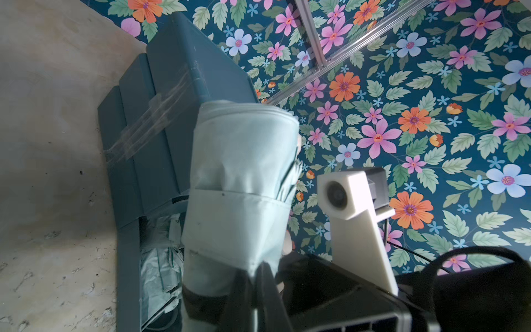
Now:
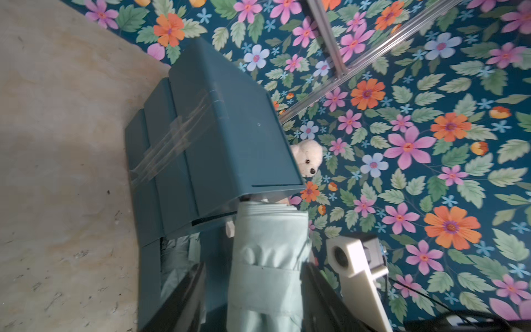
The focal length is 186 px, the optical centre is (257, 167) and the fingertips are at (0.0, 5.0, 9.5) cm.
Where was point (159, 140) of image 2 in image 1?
[137, 119]
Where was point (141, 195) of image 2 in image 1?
[118, 176]
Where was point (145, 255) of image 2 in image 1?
[123, 236]
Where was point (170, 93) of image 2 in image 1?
[148, 70]
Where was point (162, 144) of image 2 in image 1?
[140, 122]
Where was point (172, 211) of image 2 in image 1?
[152, 190]
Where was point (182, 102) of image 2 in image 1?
[162, 79]
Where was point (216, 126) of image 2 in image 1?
[197, 104]
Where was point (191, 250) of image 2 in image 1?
[171, 231]
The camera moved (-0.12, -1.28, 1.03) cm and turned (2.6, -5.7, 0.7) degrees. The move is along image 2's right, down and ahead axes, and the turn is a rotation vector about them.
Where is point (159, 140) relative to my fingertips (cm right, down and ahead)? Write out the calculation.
In image 1: (137, 119)
Lens distortion: small
Without the rotation = (137, 119) rotated by (-2.6, 5.7, -0.7) degrees = (162, 132)
Parallax in y = 132 - 140 = -8 px, too small to triangulate
Depth ≈ 26.3 cm
Right of the camera ≈ -13.8 cm
Down from the camera ≈ -3.5 cm
From the fingertips = (right, down, depth) - fingertips = (-13.8, -3.5, 26.3) - (0.0, 5.0, 9.5) = (-13.8, -8.5, 16.8) cm
Between the fingers? no
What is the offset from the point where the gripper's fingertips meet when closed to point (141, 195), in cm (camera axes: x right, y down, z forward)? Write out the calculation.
In image 1: (118, 176)
Lens distortion: small, but non-square pixels can throw off triangulation
Depth ≈ 28.2 cm
Right of the camera ≈ -17.6 cm
Down from the camera ≈ 4.0 cm
From the fingertips = (right, down, depth) - fingertips = (-17.6, 4.0, 28.2) - (0.0, 5.0, 9.5) = (-17.6, -1.0, 18.7) cm
Between the fingers? no
